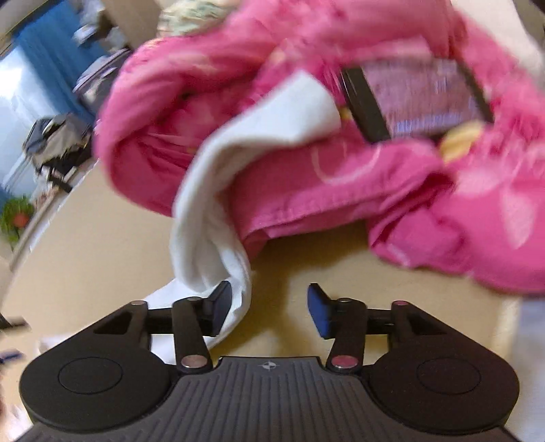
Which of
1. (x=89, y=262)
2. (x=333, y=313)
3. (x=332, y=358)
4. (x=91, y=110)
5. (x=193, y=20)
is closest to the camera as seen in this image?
(x=332, y=358)

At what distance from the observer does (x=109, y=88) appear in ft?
4.52

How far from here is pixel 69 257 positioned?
0.43m

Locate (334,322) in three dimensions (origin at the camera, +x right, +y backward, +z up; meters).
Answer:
(0.023, -0.085, -0.033)

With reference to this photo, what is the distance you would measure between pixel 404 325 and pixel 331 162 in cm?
8.9

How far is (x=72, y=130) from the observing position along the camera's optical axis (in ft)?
4.78

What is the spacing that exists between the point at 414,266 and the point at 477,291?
0.04 m

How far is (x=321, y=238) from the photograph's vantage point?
179 mm

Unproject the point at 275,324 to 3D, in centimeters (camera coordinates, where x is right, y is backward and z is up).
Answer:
(0.3, -15.4, -6.0)

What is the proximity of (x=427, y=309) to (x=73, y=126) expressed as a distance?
230.8 centimetres

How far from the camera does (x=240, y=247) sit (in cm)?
14.7

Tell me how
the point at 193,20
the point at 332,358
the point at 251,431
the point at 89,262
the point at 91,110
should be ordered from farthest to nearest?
1. the point at 91,110
2. the point at 193,20
3. the point at 89,262
4. the point at 332,358
5. the point at 251,431

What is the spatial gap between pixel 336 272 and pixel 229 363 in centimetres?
11.7

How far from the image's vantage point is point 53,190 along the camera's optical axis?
4.255 feet

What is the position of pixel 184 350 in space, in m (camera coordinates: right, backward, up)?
(-0.023, -0.060, -0.033)

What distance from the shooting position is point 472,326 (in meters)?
0.10

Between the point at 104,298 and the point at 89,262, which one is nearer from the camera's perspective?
the point at 104,298

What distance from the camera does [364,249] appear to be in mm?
160

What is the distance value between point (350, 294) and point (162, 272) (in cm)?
18.8

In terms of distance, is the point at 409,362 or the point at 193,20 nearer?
the point at 409,362

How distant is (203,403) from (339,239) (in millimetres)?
148

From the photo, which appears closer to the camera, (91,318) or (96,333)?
(96,333)

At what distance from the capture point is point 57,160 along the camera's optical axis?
1.31 metres
